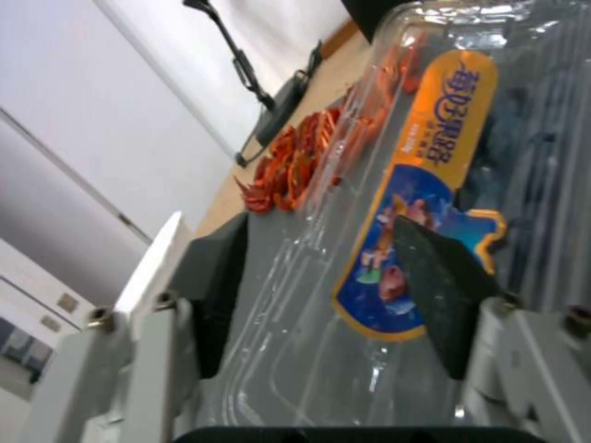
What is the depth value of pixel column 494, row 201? 15.7 centimeters
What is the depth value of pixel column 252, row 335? 28.5 centimeters
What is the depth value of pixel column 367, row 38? 44.2 centimeters
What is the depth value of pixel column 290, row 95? 63.6 centimeters
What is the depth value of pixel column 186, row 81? 113.8 centimeters
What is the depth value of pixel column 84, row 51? 102.6 centimeters
